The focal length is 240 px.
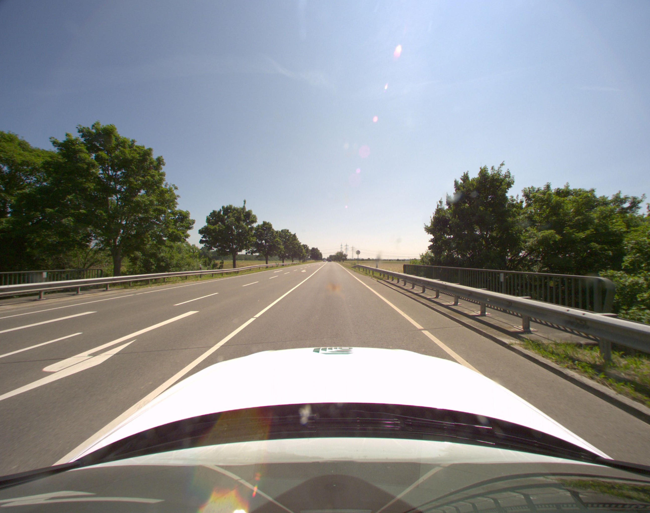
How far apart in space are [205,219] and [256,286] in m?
21.8

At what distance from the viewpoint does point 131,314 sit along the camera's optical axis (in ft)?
22.8

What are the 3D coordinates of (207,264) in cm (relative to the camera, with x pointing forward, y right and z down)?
(2492, -1257, 94)

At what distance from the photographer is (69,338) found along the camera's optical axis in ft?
15.6

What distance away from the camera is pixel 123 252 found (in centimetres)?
1535

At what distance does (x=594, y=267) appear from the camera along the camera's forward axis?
51.9 feet

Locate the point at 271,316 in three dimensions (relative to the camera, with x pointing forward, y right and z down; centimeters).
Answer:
(632, -151, 158)

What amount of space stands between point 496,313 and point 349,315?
11.7ft

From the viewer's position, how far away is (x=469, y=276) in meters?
8.31

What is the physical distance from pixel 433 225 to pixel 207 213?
2636cm

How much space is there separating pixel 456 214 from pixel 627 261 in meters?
9.23

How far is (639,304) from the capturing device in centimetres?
797

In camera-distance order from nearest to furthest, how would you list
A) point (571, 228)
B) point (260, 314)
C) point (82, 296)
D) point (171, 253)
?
point (260, 314) → point (82, 296) → point (571, 228) → point (171, 253)

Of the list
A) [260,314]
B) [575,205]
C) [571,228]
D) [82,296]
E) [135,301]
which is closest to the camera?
[260,314]

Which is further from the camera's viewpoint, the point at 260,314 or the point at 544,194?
the point at 544,194

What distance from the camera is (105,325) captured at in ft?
18.9

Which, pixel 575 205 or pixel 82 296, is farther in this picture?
pixel 575 205

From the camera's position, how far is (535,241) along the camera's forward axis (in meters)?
13.8

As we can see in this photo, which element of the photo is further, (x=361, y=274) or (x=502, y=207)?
(x=361, y=274)

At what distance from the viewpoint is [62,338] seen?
4766 mm

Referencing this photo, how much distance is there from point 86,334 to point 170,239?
41.6 feet

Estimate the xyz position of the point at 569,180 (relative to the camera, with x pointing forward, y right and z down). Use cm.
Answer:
(1662, 1642, -499)

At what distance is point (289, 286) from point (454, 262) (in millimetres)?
13255
